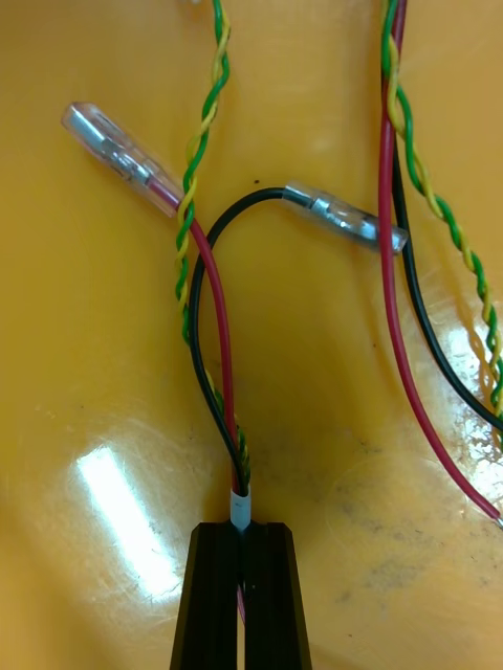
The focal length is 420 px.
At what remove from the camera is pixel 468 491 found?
3.52 inches

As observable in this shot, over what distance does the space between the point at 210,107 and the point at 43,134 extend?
0.104 feet

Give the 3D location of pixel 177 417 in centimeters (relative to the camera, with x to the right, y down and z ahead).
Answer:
(-1.4, 1.8, 9.2)

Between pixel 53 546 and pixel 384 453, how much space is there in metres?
0.089

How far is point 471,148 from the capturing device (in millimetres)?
68

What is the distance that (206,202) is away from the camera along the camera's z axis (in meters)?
0.076

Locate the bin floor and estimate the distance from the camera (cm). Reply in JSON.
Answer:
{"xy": [116, 501], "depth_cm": 10.2}

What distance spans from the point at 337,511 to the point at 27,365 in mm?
78

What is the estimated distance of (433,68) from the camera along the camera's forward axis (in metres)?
0.065

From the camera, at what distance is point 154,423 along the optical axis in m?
0.093

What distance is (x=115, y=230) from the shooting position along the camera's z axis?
7.9cm

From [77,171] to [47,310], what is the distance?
29 millimetres

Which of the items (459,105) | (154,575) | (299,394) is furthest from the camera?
(154,575)

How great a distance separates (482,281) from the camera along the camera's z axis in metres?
0.071

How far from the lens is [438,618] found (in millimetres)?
105

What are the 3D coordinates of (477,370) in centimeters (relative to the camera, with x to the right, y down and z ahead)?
(4.6, 0.7, 8.1)

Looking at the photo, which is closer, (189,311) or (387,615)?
(189,311)

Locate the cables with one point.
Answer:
(390, 240)

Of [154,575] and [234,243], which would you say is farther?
[154,575]
